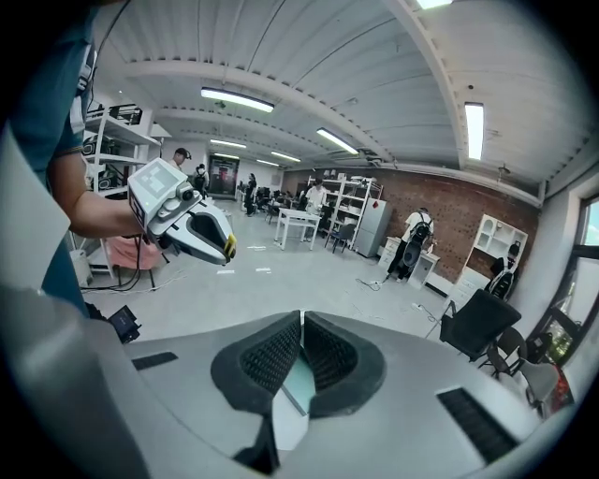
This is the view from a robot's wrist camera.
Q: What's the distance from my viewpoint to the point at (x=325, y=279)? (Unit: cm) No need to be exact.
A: roughly 244 centimetres
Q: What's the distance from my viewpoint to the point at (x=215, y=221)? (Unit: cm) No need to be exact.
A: roughly 21 centimetres
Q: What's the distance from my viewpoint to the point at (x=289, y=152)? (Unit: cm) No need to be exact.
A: roughly 590 centimetres
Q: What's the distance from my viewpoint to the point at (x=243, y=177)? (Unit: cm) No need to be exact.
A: roughly 609 centimetres
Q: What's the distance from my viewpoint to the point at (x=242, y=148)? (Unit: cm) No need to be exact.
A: roughly 546 centimetres
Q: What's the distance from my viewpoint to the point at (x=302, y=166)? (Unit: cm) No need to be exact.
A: roughly 633 centimetres
